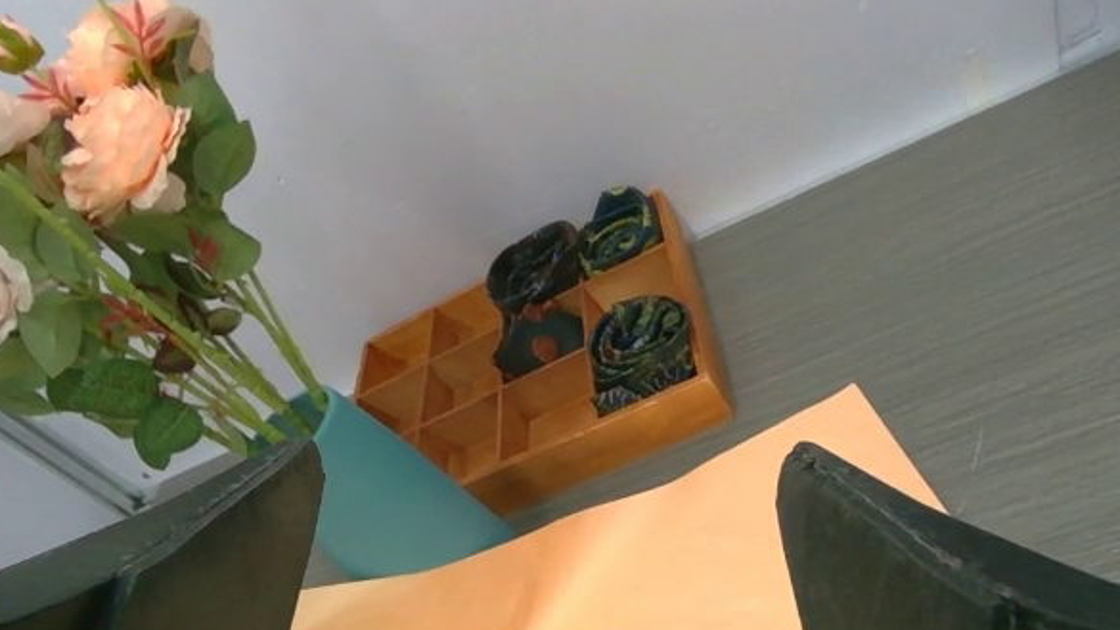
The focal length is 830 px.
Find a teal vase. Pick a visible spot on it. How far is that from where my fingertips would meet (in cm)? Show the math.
Where the fingertips would meet: pixel (541, 461), depth ≈ 14.9 cm
Teal vase: pixel (408, 523), depth ≈ 49.3 cm
Forward = object depth − fingertip depth = 49.3 − 14.9 = 34.4 cm
Right of the fingertips ≈ -8.6 cm
Down from the fingertips ≈ 7.9 cm
Total distance = √(forward² + right² + down²) = √(34.4² + (-8.6)² + 7.9²) = 36.3 cm
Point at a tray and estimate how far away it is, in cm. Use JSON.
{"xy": [515, 437], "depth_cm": 66.3}
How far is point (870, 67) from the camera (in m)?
0.680
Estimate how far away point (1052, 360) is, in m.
0.496
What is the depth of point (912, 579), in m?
0.094
